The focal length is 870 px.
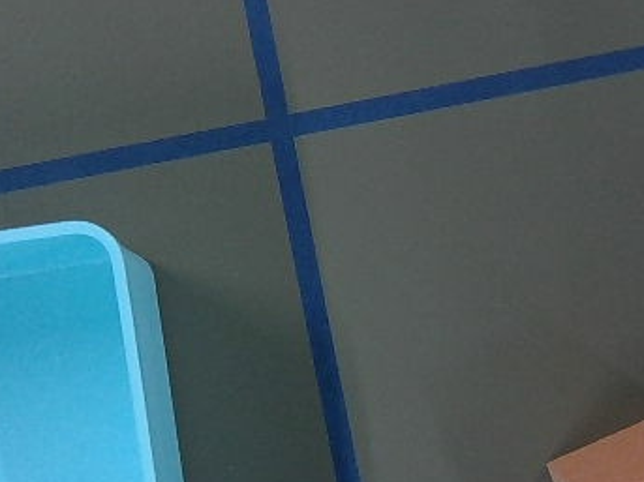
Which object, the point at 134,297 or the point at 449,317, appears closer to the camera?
the point at 134,297

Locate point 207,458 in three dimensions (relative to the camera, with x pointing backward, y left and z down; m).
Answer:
(-0.369, 0.049, 0.093)

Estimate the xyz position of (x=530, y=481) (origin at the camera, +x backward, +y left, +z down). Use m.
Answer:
(-0.372, -0.089, 0.103)

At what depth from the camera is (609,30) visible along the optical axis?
1.244ft

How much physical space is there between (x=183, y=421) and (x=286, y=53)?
163mm

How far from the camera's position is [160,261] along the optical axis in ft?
1.22

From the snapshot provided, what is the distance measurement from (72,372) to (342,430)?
11.6 cm

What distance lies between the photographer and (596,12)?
0.38 meters

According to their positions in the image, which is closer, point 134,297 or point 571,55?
point 134,297

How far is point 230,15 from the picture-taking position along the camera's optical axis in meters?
0.38

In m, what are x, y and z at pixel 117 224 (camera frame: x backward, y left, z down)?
(-0.371, 0.087, -0.007)

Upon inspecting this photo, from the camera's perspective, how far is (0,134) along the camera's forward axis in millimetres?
371

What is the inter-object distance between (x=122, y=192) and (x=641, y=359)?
0.23 meters

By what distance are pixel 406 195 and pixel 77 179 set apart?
0.461 ft

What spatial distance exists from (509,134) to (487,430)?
0.13 m

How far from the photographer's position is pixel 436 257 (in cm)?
37.4

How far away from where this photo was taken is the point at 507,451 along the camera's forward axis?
373 millimetres

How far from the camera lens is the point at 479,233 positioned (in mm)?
375

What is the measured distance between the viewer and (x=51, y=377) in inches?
14.24

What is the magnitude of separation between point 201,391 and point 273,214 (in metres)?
0.08

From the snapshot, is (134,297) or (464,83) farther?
(464,83)
